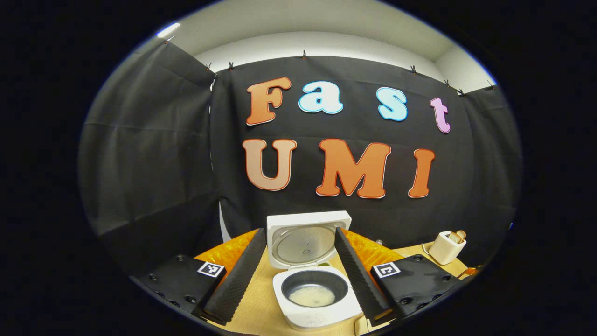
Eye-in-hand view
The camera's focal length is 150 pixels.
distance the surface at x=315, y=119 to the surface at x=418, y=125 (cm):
59.6
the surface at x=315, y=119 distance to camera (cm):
70.3
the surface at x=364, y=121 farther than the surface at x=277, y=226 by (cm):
34.0
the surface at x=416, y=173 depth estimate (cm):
62.0
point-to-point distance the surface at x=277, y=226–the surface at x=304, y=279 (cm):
32.5
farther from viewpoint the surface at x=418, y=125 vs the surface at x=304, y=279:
surface at x=418, y=125
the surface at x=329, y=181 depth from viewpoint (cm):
71.1
